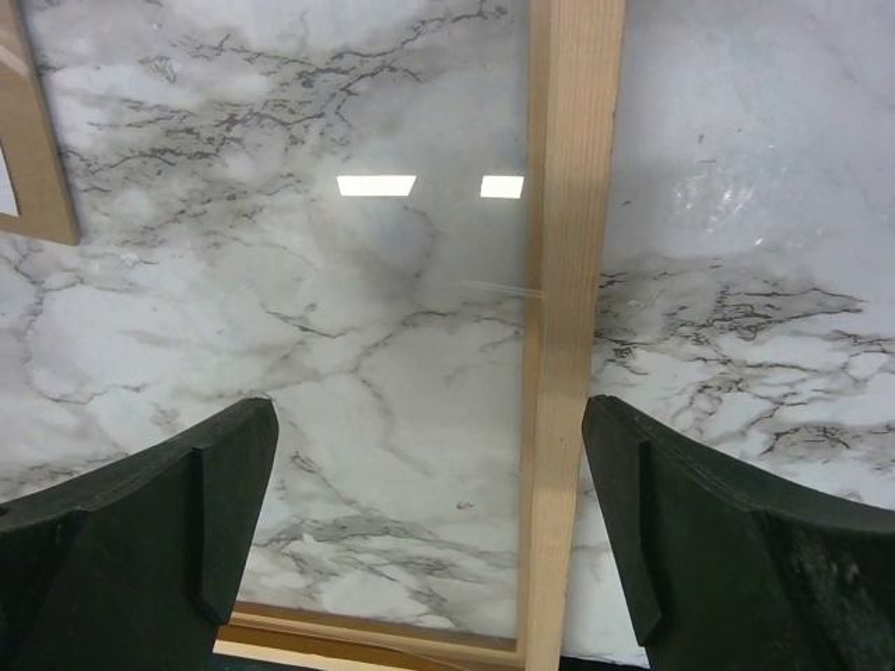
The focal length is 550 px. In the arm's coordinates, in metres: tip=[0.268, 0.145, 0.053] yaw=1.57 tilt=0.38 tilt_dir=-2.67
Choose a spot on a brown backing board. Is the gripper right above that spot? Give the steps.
Brown backing board: pixel (45, 217)
Going straight down, the gripper lands at: (454, 336)
Error right in the image ≈ -0.137 m
Error up in the image ≈ 0.037 m
Image right, in the arm's axes = (cos(yaw), sin(yaw)) = (cos(1.57), sin(1.57)) = (0.001, 1.000)
Image up, in the arm's axes = (-sin(yaw), cos(yaw)) = (-1.000, 0.001)
Move = error right · image right + error up · image up = -0.137 · (0.001, 1.000) + 0.037 · (-1.000, 0.001) = (-0.037, -0.137) m
Target = tip + move = (0.268, 0.145) + (-0.037, -0.137) = (0.231, 0.008) m
Length of the move = √((-0.037)² + (-0.137)²) = 0.142 m
Lined up (within 0.02 m)? 0.142 ≥ 0.02, so no
